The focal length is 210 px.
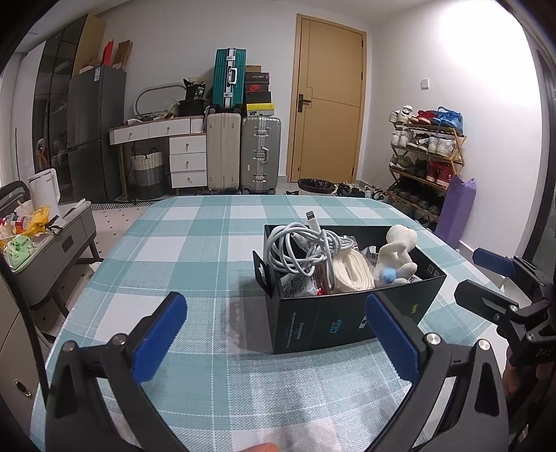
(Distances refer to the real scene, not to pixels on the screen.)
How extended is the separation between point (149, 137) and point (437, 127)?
2.310 m

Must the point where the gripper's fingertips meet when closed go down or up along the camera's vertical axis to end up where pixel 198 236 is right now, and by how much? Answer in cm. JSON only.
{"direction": "up", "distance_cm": 2.5}

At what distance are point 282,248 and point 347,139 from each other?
103.46 inches

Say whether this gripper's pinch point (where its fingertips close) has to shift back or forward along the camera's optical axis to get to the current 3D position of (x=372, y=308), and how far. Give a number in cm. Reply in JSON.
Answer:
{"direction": "back", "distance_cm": 3.1}

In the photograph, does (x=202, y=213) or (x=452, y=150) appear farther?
(x=452, y=150)

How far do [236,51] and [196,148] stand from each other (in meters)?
0.974

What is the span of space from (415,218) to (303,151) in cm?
144.1

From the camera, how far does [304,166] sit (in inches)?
96.02

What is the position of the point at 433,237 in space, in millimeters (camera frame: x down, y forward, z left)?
(16, 414, -376)

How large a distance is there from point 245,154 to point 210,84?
84.1cm

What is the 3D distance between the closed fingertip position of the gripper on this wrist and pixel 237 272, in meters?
0.156

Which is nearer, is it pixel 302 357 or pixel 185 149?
pixel 302 357

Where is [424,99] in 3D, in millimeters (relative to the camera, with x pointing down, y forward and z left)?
(-1187, 1302, -1334)

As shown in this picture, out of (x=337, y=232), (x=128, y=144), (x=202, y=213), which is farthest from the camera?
(x=128, y=144)

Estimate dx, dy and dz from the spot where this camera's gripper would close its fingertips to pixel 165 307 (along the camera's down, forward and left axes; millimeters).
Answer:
(1, -44, 52)

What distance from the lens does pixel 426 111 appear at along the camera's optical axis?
1.162 meters

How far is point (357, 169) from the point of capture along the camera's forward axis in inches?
100.77

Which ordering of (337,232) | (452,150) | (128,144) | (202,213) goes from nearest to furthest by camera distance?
(337,232) < (202,213) < (452,150) < (128,144)

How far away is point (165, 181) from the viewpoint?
1.847 meters

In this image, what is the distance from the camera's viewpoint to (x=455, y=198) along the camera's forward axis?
3.323ft

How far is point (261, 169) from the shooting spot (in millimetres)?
1853

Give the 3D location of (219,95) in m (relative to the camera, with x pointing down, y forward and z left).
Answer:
(-1.169, 1.529, 0.497)

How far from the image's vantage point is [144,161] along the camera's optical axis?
1.584 meters

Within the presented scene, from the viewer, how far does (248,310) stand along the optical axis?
21.8 centimetres

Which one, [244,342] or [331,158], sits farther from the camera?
[331,158]

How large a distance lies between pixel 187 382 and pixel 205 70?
244.6 cm

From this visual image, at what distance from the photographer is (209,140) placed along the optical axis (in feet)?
5.467
